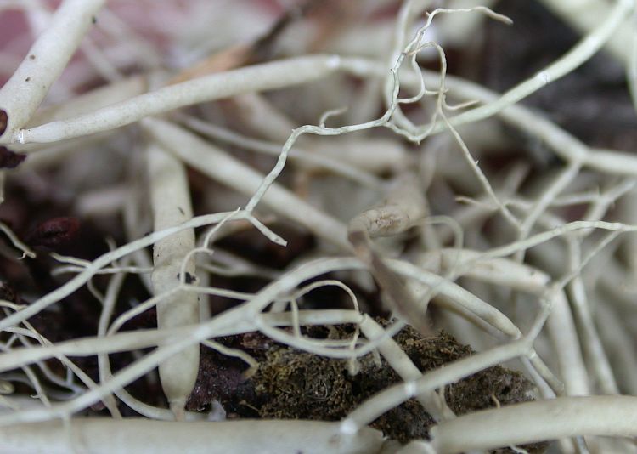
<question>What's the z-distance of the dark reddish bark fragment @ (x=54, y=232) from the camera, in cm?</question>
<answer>Approx. 4.0 cm.</answer>
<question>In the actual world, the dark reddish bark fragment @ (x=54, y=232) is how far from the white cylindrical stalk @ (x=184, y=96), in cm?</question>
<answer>Approx. 0.8 cm.</answer>
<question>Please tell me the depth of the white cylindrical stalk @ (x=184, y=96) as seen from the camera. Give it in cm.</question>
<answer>Approx. 4.0 cm.</answer>
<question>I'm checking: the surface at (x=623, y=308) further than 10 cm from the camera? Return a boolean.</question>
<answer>False</answer>
